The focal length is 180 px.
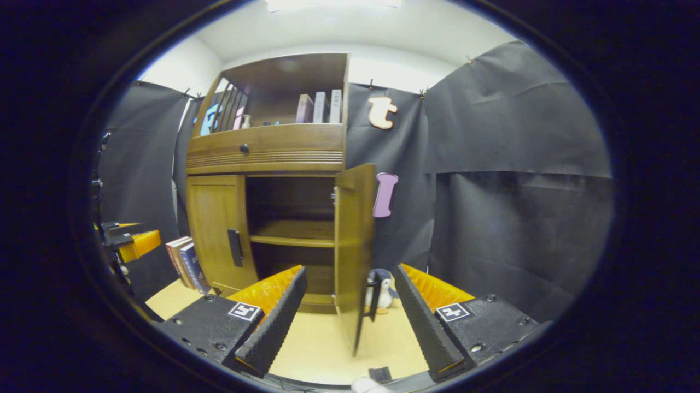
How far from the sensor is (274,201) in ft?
2.416

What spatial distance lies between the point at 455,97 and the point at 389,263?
49.29 inches

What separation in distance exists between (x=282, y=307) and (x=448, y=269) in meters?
1.031

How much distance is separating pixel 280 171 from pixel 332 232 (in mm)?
275

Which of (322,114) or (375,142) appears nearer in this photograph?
(322,114)

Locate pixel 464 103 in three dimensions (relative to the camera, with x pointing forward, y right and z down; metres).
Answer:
(0.629, 0.587, -0.576)

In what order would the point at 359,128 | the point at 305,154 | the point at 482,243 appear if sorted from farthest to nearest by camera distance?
the point at 359,128 > the point at 482,243 > the point at 305,154

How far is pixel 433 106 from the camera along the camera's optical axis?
928 mm

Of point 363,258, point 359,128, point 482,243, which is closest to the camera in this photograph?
point 363,258

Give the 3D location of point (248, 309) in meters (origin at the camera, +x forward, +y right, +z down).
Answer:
(0.064, -0.055, 0.066)

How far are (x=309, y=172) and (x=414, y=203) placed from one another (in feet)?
2.720

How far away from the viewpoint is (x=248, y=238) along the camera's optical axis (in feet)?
1.493

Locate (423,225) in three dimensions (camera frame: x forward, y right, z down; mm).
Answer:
(1090, 480, 185)

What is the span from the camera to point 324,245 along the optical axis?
0.466 m

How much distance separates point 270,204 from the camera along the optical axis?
733 millimetres

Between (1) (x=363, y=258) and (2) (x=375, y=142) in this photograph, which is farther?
(2) (x=375, y=142)

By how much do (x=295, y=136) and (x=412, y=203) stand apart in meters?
0.877

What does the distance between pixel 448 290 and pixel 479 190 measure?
2.553 feet

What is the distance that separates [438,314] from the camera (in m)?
0.065

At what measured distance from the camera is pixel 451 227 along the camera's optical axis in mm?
851

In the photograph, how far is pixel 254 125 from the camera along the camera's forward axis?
69.9 centimetres

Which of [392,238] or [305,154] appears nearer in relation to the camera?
[305,154]

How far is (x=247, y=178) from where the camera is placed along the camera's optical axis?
44.3 cm
